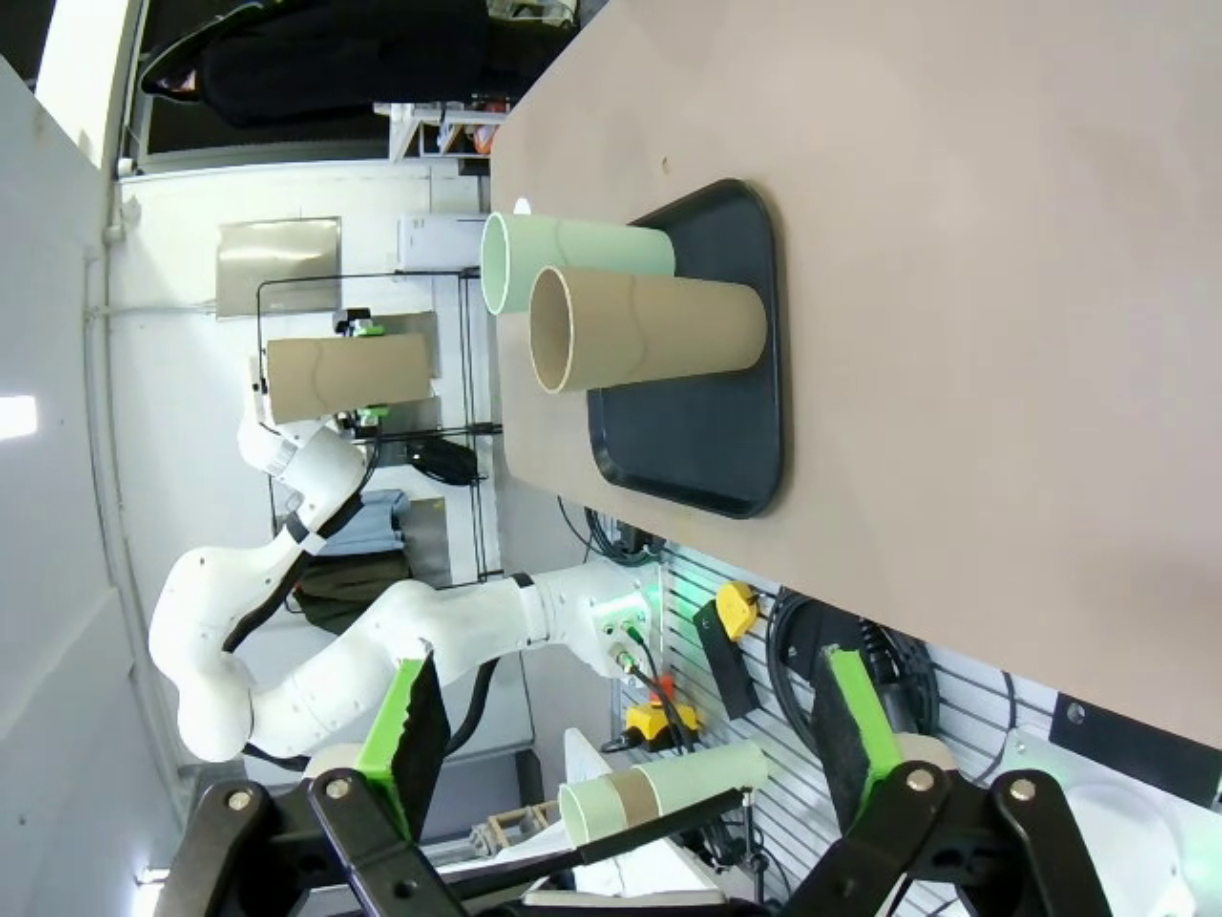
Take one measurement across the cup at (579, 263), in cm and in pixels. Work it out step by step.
Actual size ≈ 17.3 cm
Edge pixels: (482, 263), (674, 263)
Apparent size = 674 − 482 = 192 px
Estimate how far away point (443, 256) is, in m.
4.042
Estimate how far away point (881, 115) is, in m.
0.361
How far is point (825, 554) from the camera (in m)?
0.464
